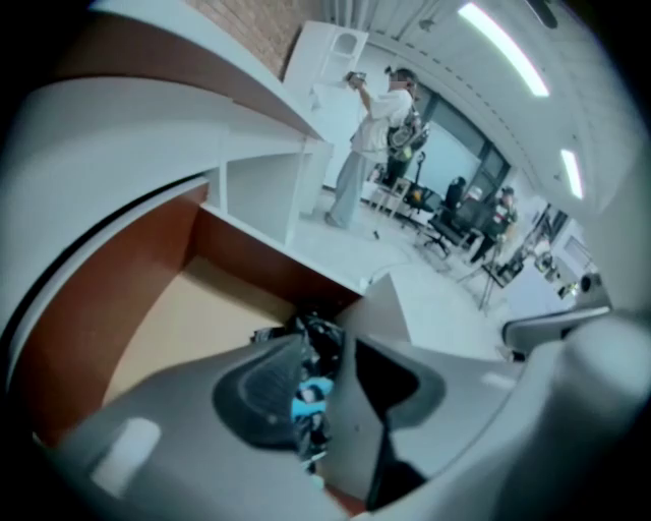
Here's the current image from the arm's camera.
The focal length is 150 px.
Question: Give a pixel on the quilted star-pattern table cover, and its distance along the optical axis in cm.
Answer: Not found.

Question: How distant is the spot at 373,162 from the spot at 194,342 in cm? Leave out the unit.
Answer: 141

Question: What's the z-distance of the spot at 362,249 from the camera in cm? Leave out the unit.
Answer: 137

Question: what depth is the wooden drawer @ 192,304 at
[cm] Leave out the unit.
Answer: 16

